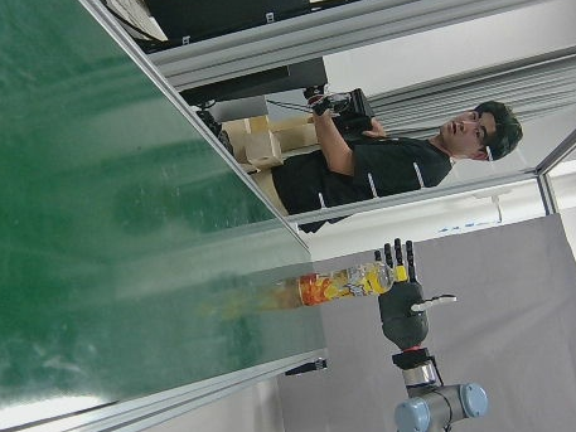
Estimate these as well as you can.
Length of the straight line joining the point at (127, 93) and the point at (135, 272) in feet? -> I'd say 0.4 feet.
I need to know if the point at (407, 420) is closer than 2 feet to the camera. Reply YES or NO. -> NO
Where along the depth axis is the point at (524, 253), counting from the camera in feet? -> I'd estimate 5.6 feet.
closest to cam between the point at (135, 272) and the point at (385, 373)? -> Pretty sure it's the point at (135, 272).
